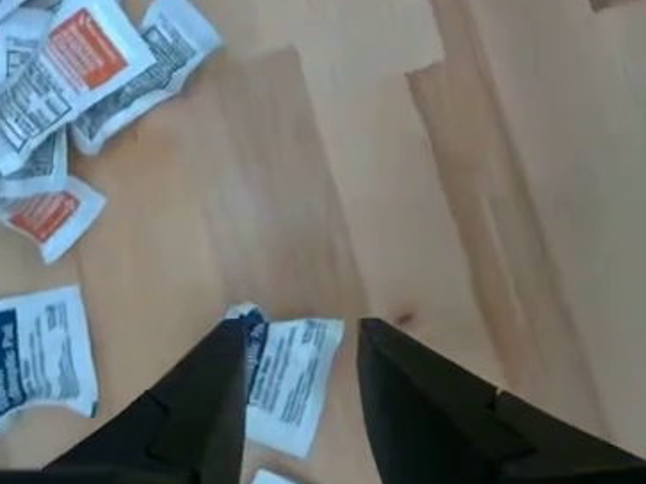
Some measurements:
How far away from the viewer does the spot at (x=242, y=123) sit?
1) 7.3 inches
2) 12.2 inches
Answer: 1)
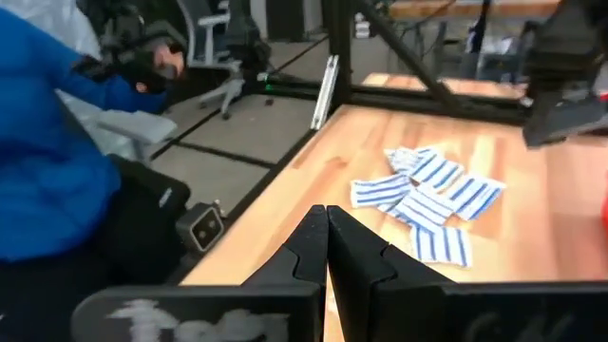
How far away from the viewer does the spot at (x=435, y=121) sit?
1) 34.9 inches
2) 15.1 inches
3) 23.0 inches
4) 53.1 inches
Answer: 3)
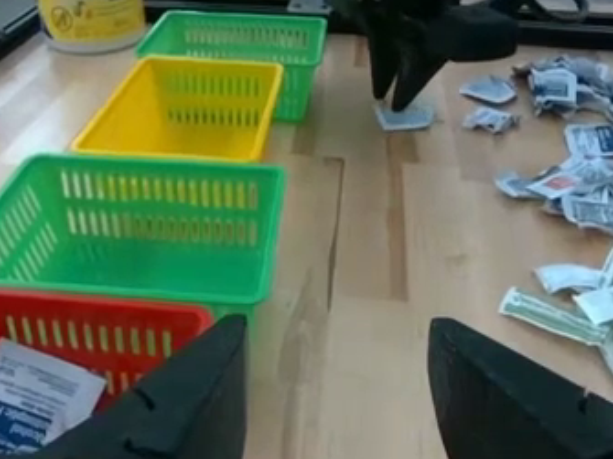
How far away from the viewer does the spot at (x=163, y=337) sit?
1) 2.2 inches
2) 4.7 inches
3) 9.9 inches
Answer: 3)
